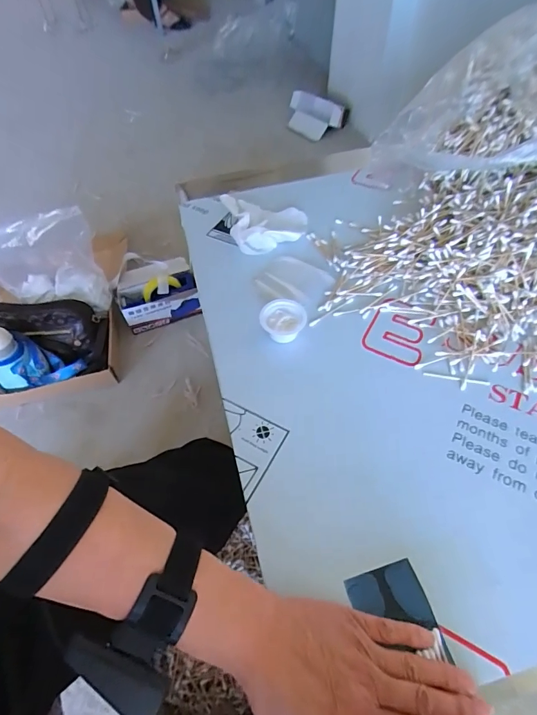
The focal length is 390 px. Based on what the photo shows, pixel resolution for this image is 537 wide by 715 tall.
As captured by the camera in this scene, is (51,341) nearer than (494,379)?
No

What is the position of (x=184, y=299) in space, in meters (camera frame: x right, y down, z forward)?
(-0.223, -0.155, 1.037)

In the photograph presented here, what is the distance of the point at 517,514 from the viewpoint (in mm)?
353

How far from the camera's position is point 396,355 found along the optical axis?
455mm

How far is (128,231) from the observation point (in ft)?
4.366

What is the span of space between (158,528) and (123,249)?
124.3 centimetres

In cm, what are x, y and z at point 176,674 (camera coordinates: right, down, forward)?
(-13.4, 46.5, 57.2)

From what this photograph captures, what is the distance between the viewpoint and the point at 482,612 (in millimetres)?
313

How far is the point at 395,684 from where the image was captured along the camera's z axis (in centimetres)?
27.1

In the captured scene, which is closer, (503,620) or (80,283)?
(503,620)

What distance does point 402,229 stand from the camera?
54.2 cm

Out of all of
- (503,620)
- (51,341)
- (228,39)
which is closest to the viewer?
(503,620)

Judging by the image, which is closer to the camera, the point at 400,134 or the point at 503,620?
the point at 503,620

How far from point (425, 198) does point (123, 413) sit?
2.562 feet

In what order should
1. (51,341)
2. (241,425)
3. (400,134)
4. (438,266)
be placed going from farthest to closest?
1. (51,341)
2. (400,134)
3. (438,266)
4. (241,425)

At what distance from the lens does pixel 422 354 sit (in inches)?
17.76

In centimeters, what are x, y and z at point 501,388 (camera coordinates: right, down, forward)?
(25.2, 3.3, 42.2)

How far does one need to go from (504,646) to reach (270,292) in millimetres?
415

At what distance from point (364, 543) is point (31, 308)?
2.929 feet

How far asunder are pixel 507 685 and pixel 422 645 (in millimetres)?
64

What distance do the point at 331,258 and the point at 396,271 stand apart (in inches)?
3.60

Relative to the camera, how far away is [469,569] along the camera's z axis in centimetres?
33.1

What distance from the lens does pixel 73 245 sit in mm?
885
